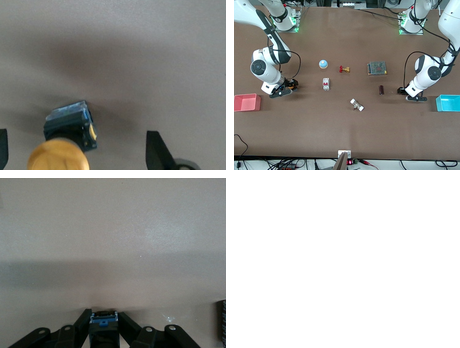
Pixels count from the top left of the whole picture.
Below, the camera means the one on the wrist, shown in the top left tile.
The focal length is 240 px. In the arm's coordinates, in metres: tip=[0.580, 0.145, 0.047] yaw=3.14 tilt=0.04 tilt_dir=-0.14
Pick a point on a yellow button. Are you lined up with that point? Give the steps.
Yellow button: pixel (58, 167)
Spot straight below the gripper: (79, 136)
Error right in the picture ≈ -0.010 m
Error up in the picture ≈ -0.007 m
Picture right, in the arm's axes = (cos(yaw), sin(yaw)) = (cos(3.14), sin(3.14)) = (-1.000, 0.002)
Picture up, in the arm's axes = (-sin(yaw), cos(yaw)) = (-0.002, -1.000)
Move = error right · picture right + error up · picture up = -0.010 · (-1.000, 0.002) + (-0.007) · (-0.002, -1.000) = (0.010, 0.007) m
New position = tip + move = (0.580, 0.145) + (0.010, 0.007) = (0.590, 0.152) m
Distance to move = √(0.010² + 0.007²) = 0.012 m
Lined up (within 0.02 m)? 0.012 < 0.02, so yes
